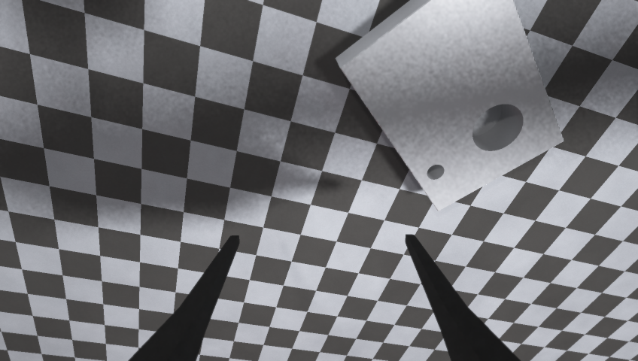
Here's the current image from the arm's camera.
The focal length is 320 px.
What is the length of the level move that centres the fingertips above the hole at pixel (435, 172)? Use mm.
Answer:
75
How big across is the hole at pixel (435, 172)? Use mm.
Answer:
11
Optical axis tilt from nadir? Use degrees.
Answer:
31
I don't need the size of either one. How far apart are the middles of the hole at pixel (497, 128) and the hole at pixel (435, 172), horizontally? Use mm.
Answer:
42
